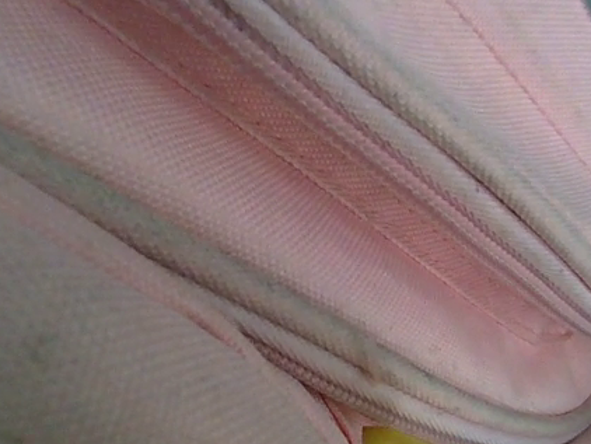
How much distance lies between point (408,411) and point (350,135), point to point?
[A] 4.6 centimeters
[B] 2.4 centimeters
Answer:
[A] 4.6 centimeters
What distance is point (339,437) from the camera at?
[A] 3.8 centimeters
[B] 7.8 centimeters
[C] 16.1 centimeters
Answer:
[B] 7.8 centimeters
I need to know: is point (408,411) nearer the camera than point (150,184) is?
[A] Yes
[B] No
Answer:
[B] No
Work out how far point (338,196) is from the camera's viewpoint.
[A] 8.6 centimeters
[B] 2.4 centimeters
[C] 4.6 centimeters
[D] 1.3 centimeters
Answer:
[A] 8.6 centimeters
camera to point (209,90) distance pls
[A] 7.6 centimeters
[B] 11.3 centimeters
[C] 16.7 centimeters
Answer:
[A] 7.6 centimeters
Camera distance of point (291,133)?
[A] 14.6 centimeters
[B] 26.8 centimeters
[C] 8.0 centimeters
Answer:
[C] 8.0 centimeters
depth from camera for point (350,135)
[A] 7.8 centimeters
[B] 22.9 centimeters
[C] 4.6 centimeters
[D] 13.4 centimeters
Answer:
[A] 7.8 centimeters
